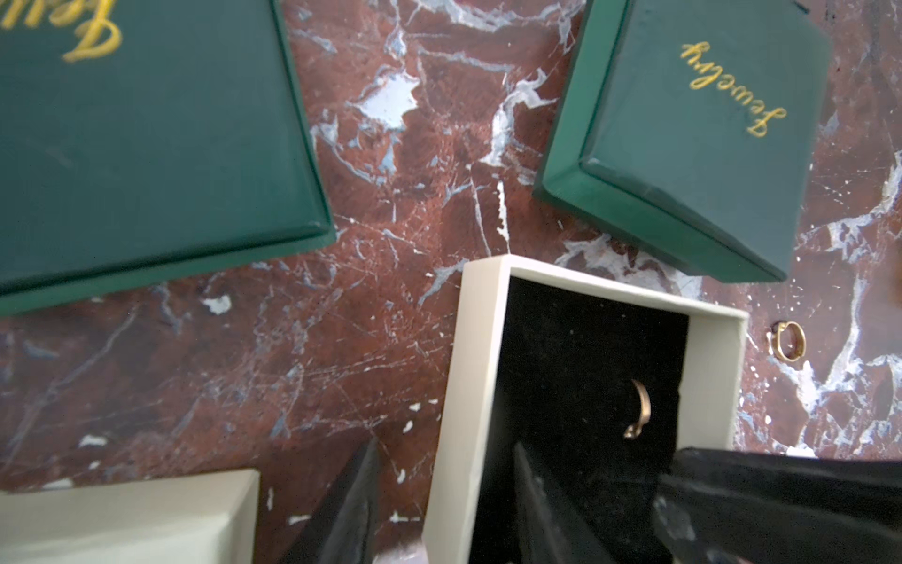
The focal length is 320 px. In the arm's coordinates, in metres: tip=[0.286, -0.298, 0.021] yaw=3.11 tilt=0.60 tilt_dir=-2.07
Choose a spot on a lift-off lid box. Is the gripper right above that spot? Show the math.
Lift-off lid box: at (480, 371)
Spot straight below the gripper: (449, 460)
Offset right in the picture ~ 0.003 m
Offset up in the picture ~ 0.028 m
Picture right, in the arm's axes = (cos(yaw), sin(yaw)) = (cos(3.11), sin(3.11)) = (-1.000, 0.032)
Picture up, in the arm's axes = (-sin(yaw), cos(yaw)) = (-0.032, -1.000)
Move = offset right * picture right + offset up * picture up = 0.003 * (-1.000, 0.032) + 0.028 * (-0.032, -1.000) = (-0.004, -0.028) m
New position = tip + move = (0.286, -0.298) + (-0.004, -0.028) = (0.282, -0.326) m
Distance to move = sqrt((-0.004)**2 + (-0.028)**2) = 0.028 m
Lined up (within 0.02 m)? 0.028 >= 0.02, so no
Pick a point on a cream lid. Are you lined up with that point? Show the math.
Cream lid: at (122, 517)
Spot straight below the gripper: (449, 460)
Offset right in the picture ~ -0.078 m
Offset up in the picture ~ -0.001 m
Picture right, in the arm's axes = (cos(yaw), sin(yaw)) = (cos(3.11), sin(3.11)) = (-1.000, 0.032)
Picture up, in the arm's axes = (-sin(yaw), cos(yaw)) = (-0.032, -1.000)
Move = offset right * picture right + offset up * picture up = -0.078 * (-1.000, 0.032) + (-0.001) * (-0.032, -1.000) = (0.078, -0.001) m
New position = tip + move = (0.286, -0.298) + (0.078, -0.001) = (0.364, -0.299) m
Distance to move = sqrt(0.078**2 + (-0.001)**2) = 0.078 m
Lined up (within 0.02 m)? 0.078 >= 0.02, so no
